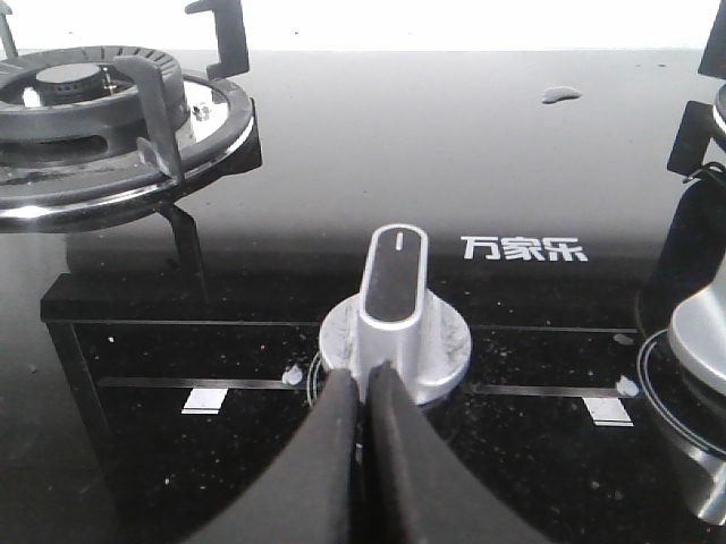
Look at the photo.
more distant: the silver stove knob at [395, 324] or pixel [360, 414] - the silver stove knob at [395, 324]
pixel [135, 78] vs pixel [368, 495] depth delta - 13.0 cm
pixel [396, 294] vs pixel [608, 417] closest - pixel [396, 294]
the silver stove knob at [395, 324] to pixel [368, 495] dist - 3.5 cm
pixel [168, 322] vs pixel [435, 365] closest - pixel [435, 365]
